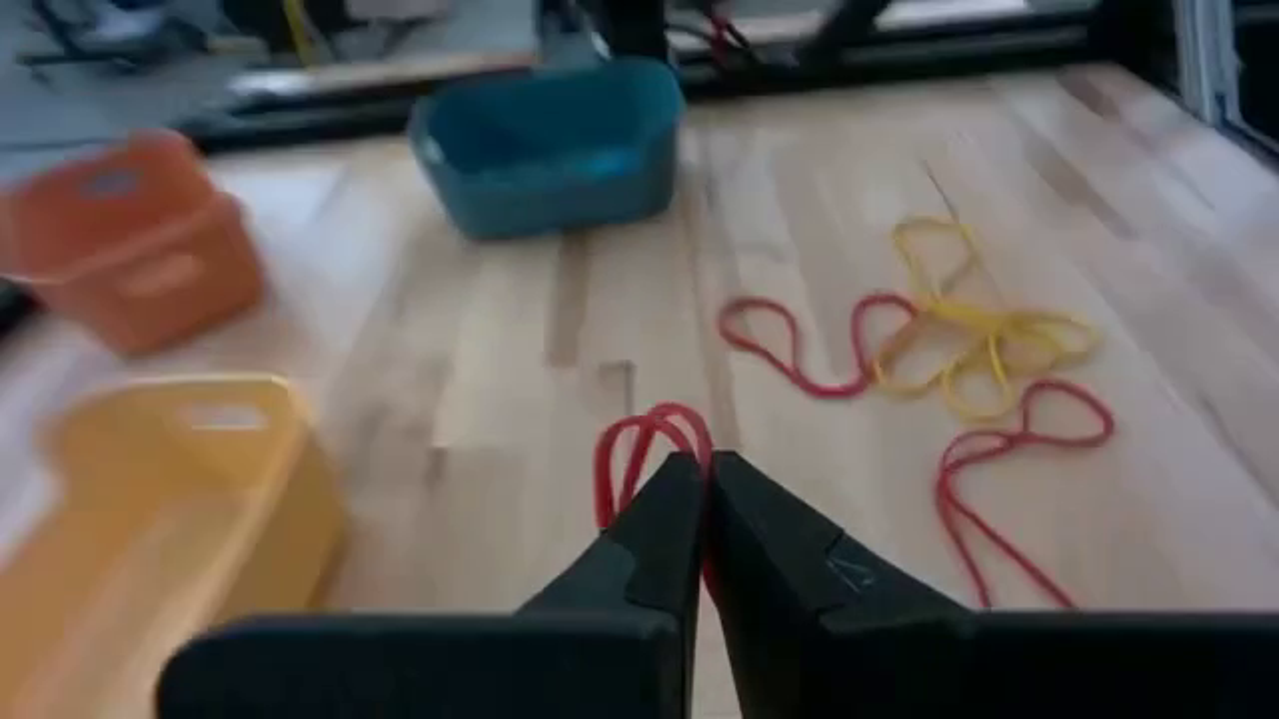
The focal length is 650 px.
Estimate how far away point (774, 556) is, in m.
0.069
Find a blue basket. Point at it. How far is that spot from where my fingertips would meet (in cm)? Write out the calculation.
Where the fingertips would meet: at (705, 478), depth: about 11.0 cm
Blue basket: at (544, 138), depth: about 43.3 cm
Ahead = object depth - fingertip depth = 43.3 - 11.0 = 32.3 cm
Right of the fingertips: about -7.8 cm
Down from the fingertips: about -17.1 cm
Total distance = sqrt(ahead^2 + right^2 + down^2) = sqrt(32.3^2 + (-7.8)^2 + (-17.1)^2) = 37.4 cm
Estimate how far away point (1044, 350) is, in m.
0.281
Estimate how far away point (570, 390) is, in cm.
29.4
